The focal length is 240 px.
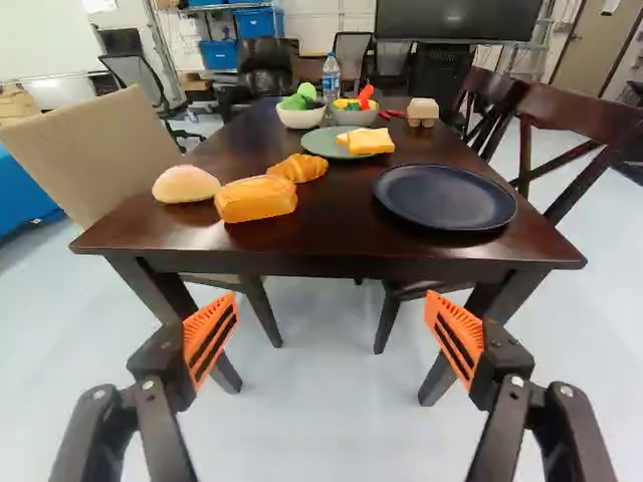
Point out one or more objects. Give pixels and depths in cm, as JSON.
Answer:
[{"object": "block-shaped loaf", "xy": [256, 199], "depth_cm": 37.8}, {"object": "domed round bun", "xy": [186, 183], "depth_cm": 41.8}, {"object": "glossy wooden table", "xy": [332, 235], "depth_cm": 37.6}, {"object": "curved croissant", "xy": [298, 168], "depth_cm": 49.6}, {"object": "flat round plate", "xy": [445, 197], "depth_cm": 45.8}, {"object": "padded armchair", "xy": [96, 150], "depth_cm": 66.1}]

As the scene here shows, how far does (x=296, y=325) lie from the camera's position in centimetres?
101.0

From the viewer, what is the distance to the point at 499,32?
8.474 ft

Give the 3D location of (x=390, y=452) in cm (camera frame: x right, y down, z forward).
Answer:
(17.9, 61.4, 71.8)

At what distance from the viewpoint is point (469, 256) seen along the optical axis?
0.34m

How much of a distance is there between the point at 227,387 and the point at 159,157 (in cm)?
83.2

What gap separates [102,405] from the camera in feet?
0.31

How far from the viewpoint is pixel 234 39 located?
2.90 m

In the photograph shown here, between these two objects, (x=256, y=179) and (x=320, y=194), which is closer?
(x=256, y=179)

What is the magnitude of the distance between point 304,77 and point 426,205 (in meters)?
1.06

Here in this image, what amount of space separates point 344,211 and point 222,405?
788 millimetres

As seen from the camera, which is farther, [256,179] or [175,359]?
[256,179]

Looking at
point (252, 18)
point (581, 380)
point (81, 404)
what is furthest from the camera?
point (252, 18)

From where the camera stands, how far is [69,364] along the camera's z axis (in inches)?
34.87

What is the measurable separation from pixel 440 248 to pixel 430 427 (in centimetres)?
72.6

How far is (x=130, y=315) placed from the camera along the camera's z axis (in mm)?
1038

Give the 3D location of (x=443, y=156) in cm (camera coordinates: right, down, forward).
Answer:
(29.8, -24.9, 63.5)

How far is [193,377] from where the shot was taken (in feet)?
0.41
